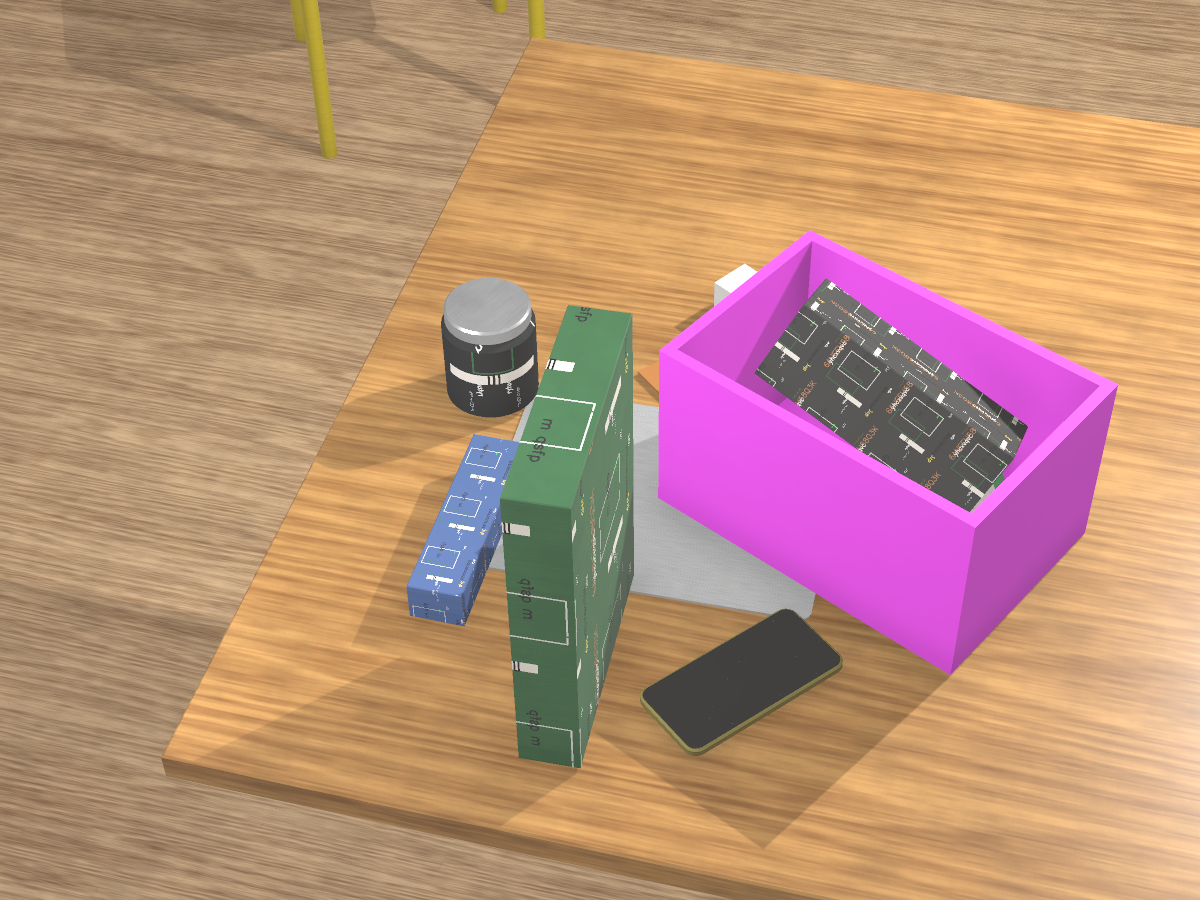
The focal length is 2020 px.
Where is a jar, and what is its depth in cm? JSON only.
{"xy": [490, 347], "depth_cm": 174.8}
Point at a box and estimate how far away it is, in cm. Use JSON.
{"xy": [891, 398], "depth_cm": 158.5}
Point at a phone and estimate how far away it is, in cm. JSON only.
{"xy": [740, 681], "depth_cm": 158.2}
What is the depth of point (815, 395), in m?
1.61
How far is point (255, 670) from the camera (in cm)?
161.1
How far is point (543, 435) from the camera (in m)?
1.38
